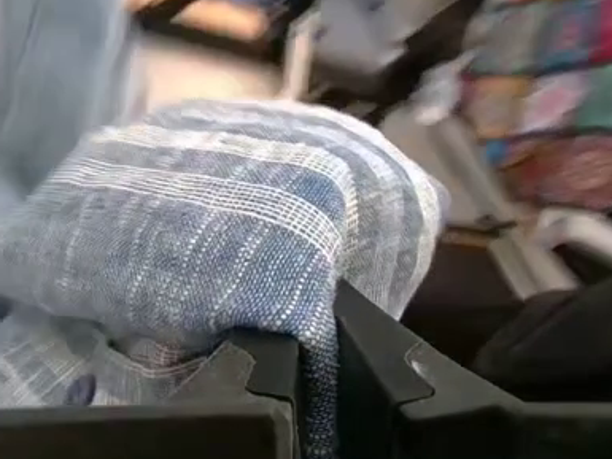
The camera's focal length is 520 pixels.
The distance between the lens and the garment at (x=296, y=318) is 8 cm.
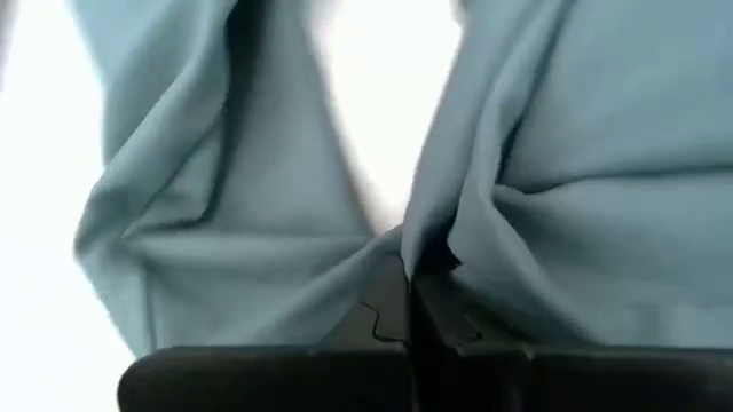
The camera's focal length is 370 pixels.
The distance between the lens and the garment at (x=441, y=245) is 11 cm.
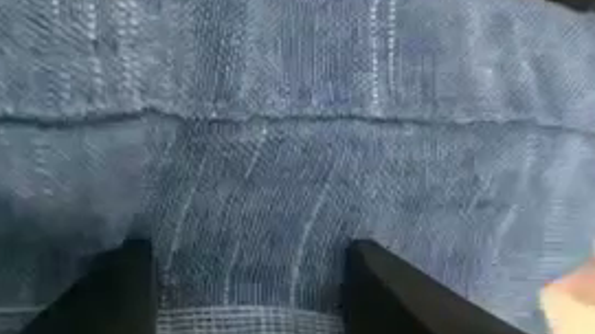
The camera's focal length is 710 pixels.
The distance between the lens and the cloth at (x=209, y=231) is 11 cm.
